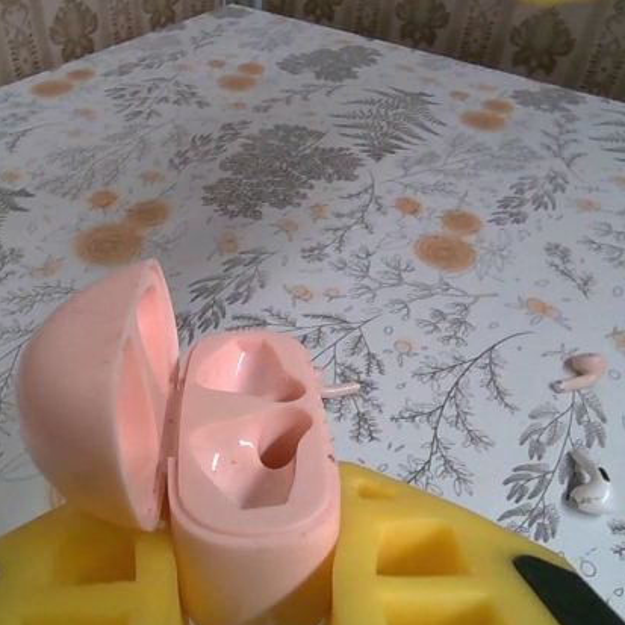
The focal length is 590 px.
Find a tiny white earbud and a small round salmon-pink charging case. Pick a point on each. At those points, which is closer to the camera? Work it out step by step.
Tiny white earbud: pixel (592, 498), depth: about 24.7 cm
Small round salmon-pink charging case: pixel (218, 441), depth: about 7.8 cm
Compare the depths: 7.8 < 24.7
Answer: small round salmon-pink charging case
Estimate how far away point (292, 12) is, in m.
0.81
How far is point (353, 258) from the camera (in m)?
0.38
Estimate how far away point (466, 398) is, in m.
0.30
